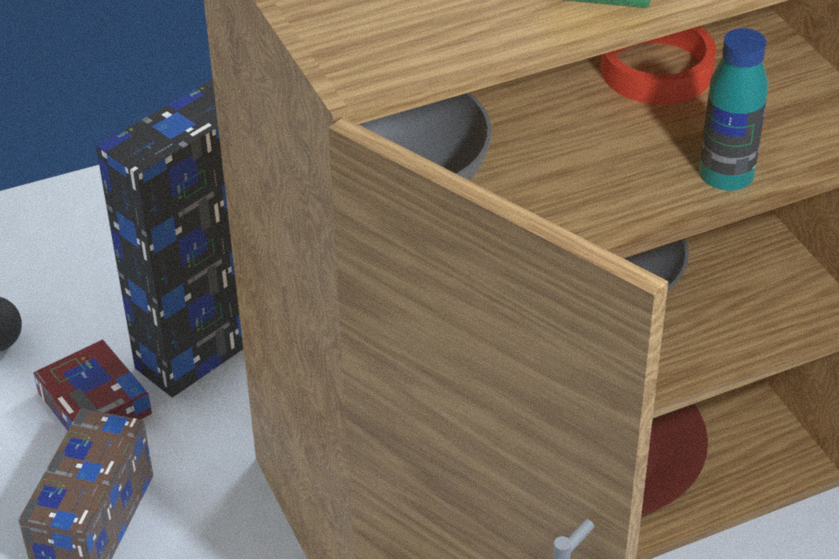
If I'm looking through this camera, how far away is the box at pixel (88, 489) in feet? 5.1 ft
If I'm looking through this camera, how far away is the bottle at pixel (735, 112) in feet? 4.2 ft
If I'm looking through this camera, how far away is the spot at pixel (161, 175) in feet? 5.1 ft
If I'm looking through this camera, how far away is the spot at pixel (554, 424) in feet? 3.6 ft
